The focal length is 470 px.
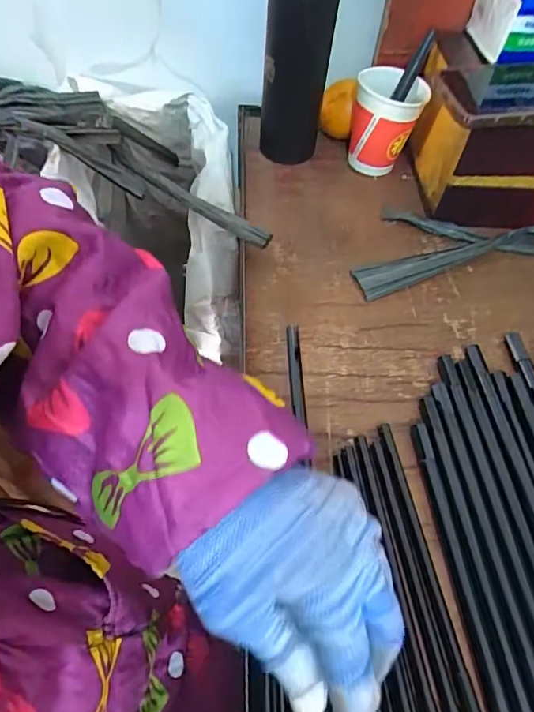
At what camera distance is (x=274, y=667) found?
17.9cm

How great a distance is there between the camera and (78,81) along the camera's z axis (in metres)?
0.55

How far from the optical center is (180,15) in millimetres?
573

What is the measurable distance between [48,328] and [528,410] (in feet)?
1.11

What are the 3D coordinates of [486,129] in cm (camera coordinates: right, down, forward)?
(18.7, -19.3, 40.3)

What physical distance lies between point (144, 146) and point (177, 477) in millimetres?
471

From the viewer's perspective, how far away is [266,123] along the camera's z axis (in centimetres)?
58.1

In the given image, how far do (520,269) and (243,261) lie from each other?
0.898 ft

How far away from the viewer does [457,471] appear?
0.34 m

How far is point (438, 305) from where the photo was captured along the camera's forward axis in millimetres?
434

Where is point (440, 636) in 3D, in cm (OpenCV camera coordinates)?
(10.5, 17.0, 28.0)

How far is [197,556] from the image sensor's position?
0.581ft

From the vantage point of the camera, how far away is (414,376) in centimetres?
38.5

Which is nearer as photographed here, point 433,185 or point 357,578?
point 357,578

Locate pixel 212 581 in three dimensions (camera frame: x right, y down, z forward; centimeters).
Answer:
(-2.0, 8.4, 17.2)

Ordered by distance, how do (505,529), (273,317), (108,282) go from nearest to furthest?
(108,282) < (505,529) < (273,317)

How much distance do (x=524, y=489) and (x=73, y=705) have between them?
31.9cm

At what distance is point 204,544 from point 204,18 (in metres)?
0.63

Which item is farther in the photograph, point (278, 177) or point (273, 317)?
point (278, 177)

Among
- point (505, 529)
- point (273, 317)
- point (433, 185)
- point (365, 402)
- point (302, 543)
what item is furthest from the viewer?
point (433, 185)

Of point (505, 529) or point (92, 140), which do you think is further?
point (92, 140)

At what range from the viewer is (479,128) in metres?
0.40

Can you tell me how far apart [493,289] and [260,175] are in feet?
0.89
